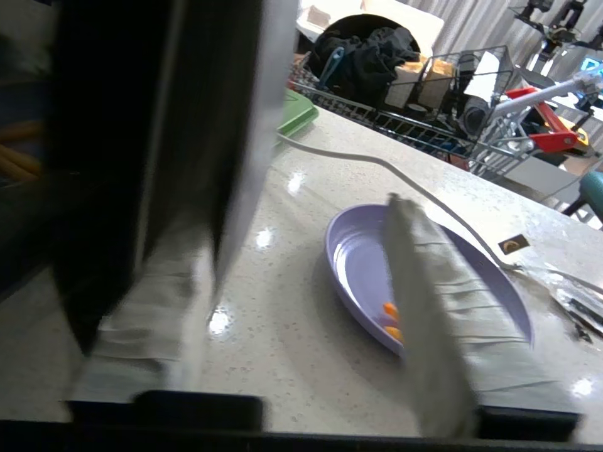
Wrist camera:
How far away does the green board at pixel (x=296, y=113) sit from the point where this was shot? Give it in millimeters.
540 mm or so.
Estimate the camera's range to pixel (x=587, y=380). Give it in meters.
0.395 m or so.
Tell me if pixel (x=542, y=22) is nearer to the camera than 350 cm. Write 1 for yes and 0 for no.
1
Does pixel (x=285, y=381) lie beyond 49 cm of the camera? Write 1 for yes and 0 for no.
0
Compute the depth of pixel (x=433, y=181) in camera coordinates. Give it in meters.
Maybe 0.587 m.
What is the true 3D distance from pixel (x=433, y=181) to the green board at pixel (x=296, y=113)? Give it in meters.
roughly 0.214 m
